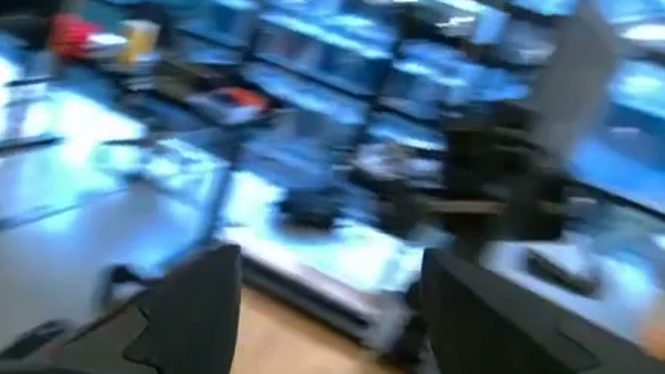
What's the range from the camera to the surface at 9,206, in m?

Around 2.275 m.

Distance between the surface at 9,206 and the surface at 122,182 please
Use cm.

Roughly 76.8 cm.

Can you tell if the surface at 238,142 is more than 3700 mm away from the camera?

No

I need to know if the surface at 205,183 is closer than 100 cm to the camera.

No

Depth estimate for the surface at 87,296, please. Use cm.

The depth is 192.8 cm.

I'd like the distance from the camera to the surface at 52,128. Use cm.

Estimated at 323.1 cm.

